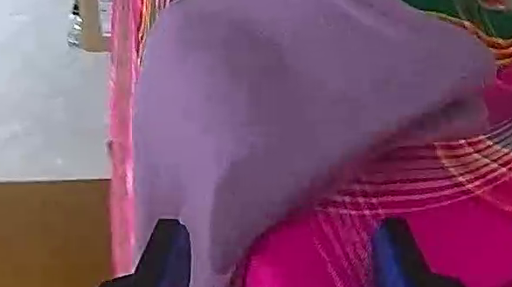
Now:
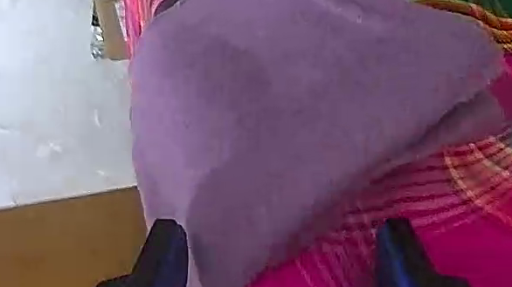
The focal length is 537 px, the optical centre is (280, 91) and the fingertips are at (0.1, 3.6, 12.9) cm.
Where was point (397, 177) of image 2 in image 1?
[395, 161]
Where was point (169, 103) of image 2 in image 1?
[182, 83]
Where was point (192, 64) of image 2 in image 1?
[210, 48]
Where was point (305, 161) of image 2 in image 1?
[310, 140]
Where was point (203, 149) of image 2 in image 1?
[219, 120]
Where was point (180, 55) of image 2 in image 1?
[199, 38]
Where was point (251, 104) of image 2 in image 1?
[268, 86]
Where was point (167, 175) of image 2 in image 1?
[172, 152]
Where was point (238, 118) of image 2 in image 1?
[255, 98]
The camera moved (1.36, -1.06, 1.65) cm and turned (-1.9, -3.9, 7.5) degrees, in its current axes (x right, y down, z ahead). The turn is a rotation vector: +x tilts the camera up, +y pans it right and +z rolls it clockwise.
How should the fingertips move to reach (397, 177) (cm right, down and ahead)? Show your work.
Match in image 1: (395, 161)
Lens distortion: small
Without the rotation = (395, 161) rotated by (1.9, 3.9, -7.5) degrees = (440, 126)
Disparity in y = 126 - 177 = -51 px
Pixels from centre = 126 - 91 = 35 px
Depth = (focal length * move down - pixels from centre * move ahead) / disparity = (537 * (-1.06) - 35 * 1.65) / (-51) = (-569.22 - 57.75) / (-51) = -626.97 / (-51) = 12.3 cm
Right of the camera = (x - centre x) * depth / focal length = (397 - 280) * 12.3 / 537 = 2.7 cm
Down from the camera = (y - centre y) * depth / focal length = (177 - 91) * 12.3 / 537 = 2.0 cm
Offset = (right, down, depth) - fingertips = (2.7, 2.0, 12.3) - (0.1, 3.6, 12.9) = (2.6, -1.6, -0.6) cm
Is that point where the fingertips would close? maybe
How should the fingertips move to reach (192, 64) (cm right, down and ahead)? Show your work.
Match in image 1: (210, 48)
Lens distortion: small
Without the rotation = (210, 48) rotated by (1.9, 3.9, -7.5) degrees = (241, 38)
Disparity in x = 241 - 192 = 49 px
Pixels from centre = 241 - 280 = -39 px
Depth = (focal length * move right - pixels from centre * move ahead) / disparity = (537 * 1.36 - (-39) * 1.65) / 49 = (730.32 - (-64.35)) / 49 = 794.67 / 49 = 16.2 cm
Right of the camera = (x - centre x) * depth / focal length = (192 - 280) * 16.2 / 537 = -2.7 cm
Down from the camera = (y - centre y) * depth / focal length = (64 - 91) * 16.2 / 537 = -0.8 cm
Offset = (right, down, depth) - fingertips = (-2.7, -0.8, 16.2) - (0.1, 3.6, 12.9) = (-2.8, -4.4, 3.3) cm
Is that point where the fingertips would close? no
